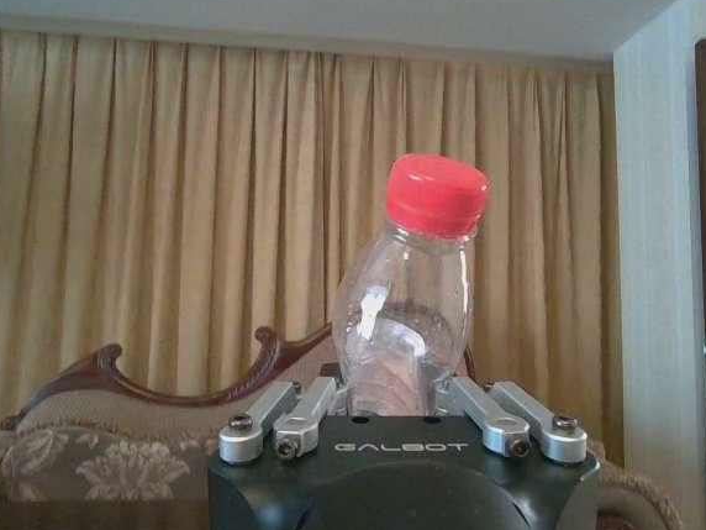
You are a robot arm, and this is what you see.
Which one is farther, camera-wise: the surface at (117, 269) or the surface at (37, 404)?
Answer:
the surface at (117, 269)
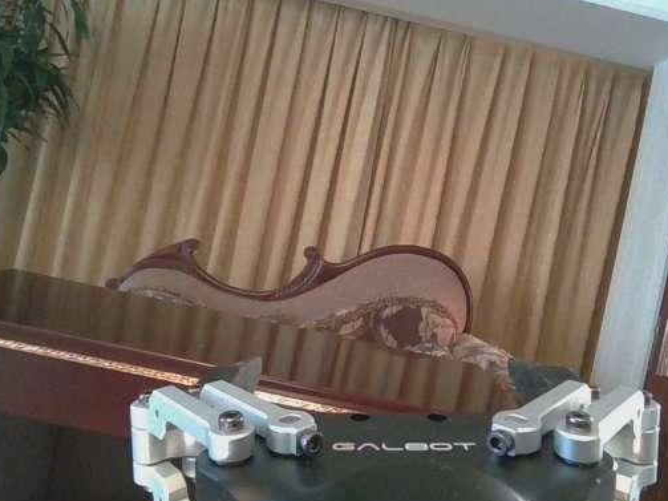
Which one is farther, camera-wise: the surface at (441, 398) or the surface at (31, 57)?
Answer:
the surface at (31, 57)
